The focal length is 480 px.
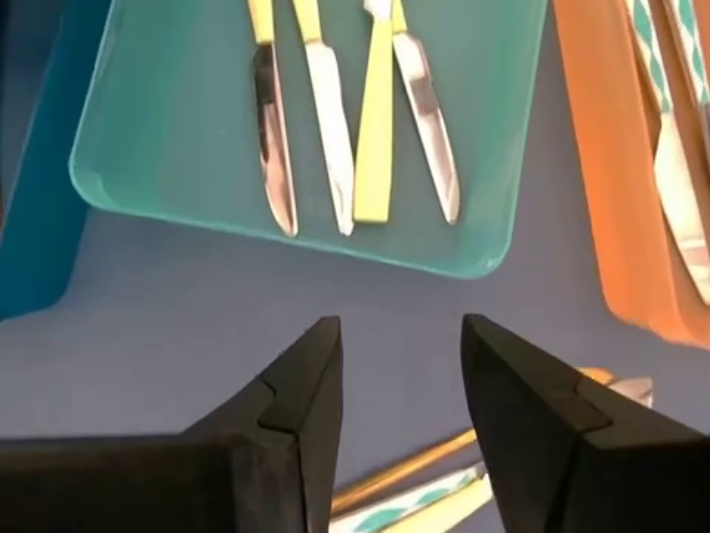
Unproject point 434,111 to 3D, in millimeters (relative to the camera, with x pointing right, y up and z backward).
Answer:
(43, 83, -259)

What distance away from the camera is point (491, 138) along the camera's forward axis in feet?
0.82

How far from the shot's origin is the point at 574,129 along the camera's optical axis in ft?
0.88

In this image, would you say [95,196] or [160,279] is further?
[160,279]

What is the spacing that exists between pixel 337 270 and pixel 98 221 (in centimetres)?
13.3

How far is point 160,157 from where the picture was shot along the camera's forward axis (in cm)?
26.1

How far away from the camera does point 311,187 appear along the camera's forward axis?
0.859 feet

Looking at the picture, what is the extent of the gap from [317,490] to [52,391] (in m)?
0.24

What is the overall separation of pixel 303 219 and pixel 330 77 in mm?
79

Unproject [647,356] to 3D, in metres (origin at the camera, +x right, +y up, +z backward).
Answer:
(0.158, -0.048, -0.258)

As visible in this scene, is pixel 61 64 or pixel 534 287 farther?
pixel 534 287

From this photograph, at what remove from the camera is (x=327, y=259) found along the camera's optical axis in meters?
0.26

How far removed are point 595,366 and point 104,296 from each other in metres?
0.27

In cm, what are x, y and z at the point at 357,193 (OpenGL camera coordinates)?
(0.1, 3.8, -25.0)

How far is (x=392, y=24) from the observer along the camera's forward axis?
10.41 inches

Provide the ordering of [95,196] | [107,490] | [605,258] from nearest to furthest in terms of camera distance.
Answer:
[107,490] → [95,196] → [605,258]

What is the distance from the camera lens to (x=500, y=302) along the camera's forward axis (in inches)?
10.23

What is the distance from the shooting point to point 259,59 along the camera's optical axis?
264 millimetres

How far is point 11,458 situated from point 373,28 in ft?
0.89

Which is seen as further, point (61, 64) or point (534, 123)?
point (534, 123)

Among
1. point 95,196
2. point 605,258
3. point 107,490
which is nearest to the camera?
point 107,490

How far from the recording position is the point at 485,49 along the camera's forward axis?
0.880ft

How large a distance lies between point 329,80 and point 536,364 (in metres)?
0.22
